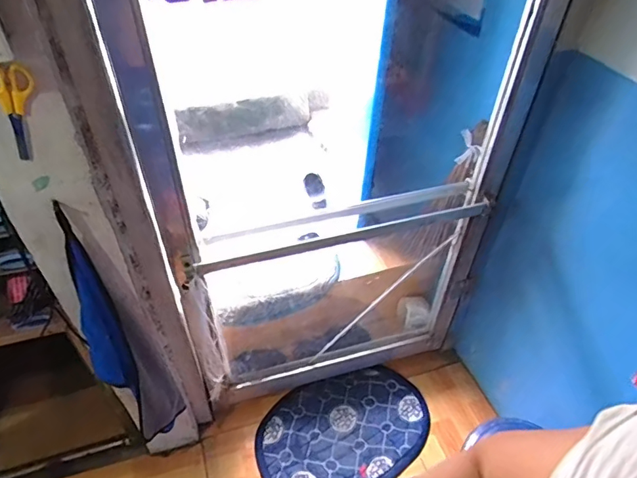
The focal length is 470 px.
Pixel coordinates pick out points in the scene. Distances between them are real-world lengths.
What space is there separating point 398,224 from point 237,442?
0.800m

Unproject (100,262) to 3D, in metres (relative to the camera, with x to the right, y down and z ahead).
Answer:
(-0.372, 0.040, 0.800)

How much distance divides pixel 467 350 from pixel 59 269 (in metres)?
1.206

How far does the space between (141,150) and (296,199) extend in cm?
144.4

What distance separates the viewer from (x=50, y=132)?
63.4 cm

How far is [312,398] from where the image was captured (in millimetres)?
1456

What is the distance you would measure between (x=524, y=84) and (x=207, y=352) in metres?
0.870

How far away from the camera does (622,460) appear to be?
0.247 meters

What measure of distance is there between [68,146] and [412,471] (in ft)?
3.979

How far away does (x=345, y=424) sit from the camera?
140.2 cm

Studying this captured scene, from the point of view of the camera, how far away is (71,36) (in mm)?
623

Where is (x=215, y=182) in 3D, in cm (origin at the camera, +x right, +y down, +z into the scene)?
(-54.9, -30.0, 253.0)

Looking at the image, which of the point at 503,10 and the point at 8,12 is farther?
the point at 503,10

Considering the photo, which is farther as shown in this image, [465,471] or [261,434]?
[261,434]

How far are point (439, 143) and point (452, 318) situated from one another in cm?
52.7

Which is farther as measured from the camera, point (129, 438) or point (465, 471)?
point (129, 438)

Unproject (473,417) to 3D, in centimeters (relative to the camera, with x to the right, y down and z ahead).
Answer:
(47.0, 54.1, 141.7)

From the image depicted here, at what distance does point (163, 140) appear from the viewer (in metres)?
0.784

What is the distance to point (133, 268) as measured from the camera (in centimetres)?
90.7

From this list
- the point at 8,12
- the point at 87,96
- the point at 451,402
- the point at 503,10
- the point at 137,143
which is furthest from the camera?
the point at 451,402

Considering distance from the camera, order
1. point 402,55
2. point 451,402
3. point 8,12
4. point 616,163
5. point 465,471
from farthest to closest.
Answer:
point 451,402 > point 402,55 > point 616,163 > point 8,12 > point 465,471

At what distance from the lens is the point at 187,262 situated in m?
0.962

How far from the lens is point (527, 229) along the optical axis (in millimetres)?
1174
